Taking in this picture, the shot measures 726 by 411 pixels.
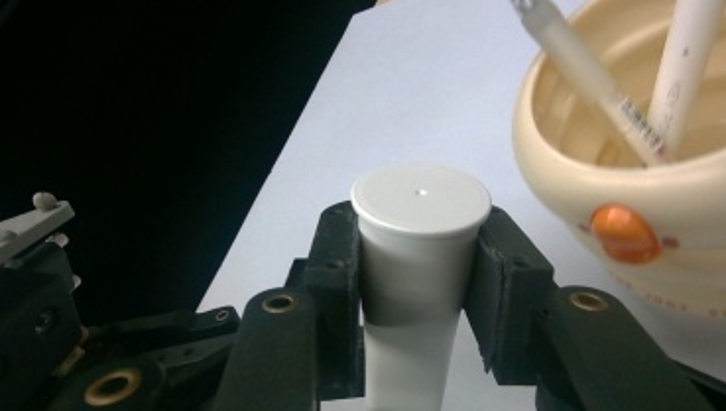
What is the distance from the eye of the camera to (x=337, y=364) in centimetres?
7.9

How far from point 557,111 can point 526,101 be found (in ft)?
0.07

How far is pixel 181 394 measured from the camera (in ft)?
0.21

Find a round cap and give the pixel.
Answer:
(420,205)

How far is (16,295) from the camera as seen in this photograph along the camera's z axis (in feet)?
0.41

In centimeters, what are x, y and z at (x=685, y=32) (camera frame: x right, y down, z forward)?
(9.8, -5.3, 12.7)

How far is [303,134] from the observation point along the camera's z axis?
1.695 feet

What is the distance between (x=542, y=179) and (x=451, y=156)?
0.18 meters

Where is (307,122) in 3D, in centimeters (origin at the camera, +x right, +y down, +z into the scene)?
(-6.6, -10.0, 52.1)

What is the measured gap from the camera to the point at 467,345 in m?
0.23

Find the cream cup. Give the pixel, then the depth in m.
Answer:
[667, 172], 0.103 m

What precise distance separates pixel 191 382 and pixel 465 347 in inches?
7.68

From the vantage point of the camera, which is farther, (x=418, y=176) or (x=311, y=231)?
(x=311, y=231)

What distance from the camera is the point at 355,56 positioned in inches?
20.16

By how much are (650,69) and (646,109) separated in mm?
19

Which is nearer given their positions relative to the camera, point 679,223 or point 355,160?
point 679,223

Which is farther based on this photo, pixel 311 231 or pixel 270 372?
pixel 311 231

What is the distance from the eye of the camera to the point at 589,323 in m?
0.07

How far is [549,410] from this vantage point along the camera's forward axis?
0.07 meters
